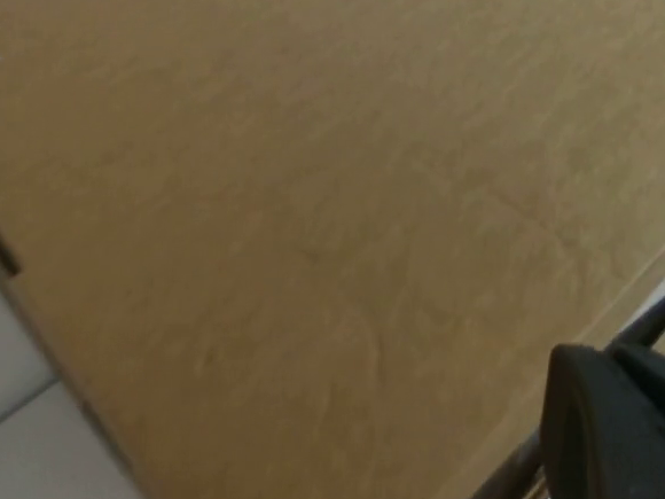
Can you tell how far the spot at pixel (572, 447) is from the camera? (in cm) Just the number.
9.9

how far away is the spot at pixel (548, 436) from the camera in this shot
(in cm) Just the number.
11.5

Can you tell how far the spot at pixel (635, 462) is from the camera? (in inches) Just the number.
3.1

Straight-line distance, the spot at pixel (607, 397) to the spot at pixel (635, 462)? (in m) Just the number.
0.016

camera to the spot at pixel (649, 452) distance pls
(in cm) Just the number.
8.0

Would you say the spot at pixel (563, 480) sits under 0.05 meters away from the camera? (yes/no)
No.

